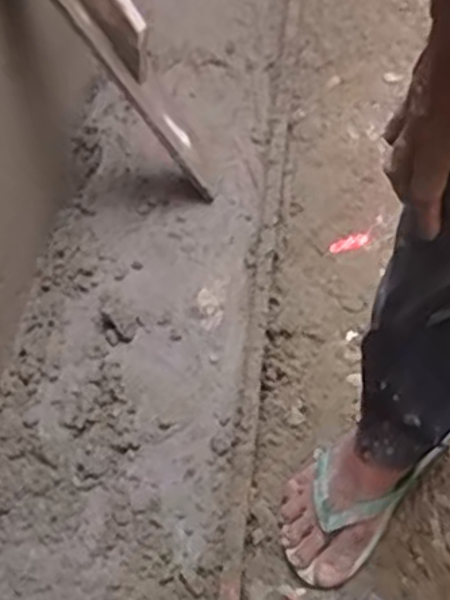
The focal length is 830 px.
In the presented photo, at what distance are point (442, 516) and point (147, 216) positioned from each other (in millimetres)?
575

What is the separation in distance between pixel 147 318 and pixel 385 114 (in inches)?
23.02

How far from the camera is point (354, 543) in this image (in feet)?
3.042

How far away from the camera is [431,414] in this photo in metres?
0.896

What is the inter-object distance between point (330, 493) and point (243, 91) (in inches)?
28.89

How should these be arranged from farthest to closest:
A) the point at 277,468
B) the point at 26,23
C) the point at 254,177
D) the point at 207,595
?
the point at 254,177
the point at 26,23
the point at 277,468
the point at 207,595

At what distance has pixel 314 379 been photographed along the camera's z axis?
1094mm

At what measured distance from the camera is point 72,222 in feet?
3.883

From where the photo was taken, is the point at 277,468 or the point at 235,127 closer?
the point at 277,468

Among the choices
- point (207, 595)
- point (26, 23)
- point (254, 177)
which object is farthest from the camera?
point (254, 177)

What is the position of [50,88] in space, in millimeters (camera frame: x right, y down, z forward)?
(-250, -303, 1201)

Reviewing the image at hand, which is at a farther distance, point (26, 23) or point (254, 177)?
point (254, 177)

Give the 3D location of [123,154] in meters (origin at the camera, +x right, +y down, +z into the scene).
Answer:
(-0.155, -0.222, 1.283)

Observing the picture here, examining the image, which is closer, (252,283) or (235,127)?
(252,283)

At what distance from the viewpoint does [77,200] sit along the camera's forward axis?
121.3 centimetres

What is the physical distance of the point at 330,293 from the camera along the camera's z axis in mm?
1178

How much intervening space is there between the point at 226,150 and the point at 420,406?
1.887ft

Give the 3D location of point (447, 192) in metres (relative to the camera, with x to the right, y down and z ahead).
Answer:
(0.169, -0.081, 0.632)

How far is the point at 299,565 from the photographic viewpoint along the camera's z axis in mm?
928

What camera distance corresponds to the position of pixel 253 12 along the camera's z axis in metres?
1.536

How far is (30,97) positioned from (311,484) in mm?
632

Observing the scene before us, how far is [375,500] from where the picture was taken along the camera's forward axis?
937 millimetres

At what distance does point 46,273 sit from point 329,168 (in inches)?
18.67
